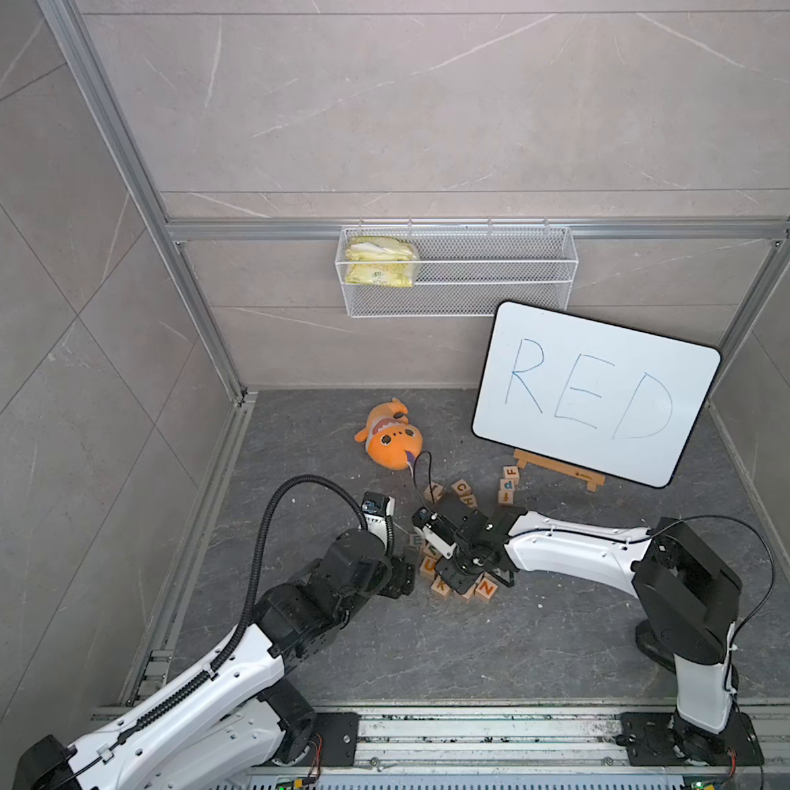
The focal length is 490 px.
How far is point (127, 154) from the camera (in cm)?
82.2
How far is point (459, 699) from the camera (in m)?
0.798
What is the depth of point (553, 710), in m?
0.785
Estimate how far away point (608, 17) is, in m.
0.705
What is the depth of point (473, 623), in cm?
86.7
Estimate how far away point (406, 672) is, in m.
0.819
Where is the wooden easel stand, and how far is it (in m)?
(593, 480), 1.014 m
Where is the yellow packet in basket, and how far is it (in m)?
(386, 262), 0.894 m
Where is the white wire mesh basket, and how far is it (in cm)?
(409, 268), 89.4 cm
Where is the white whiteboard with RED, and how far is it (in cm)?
(556, 386), 97.3 cm
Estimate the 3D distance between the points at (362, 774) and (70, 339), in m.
0.775
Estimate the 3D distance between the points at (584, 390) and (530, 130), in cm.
46.3
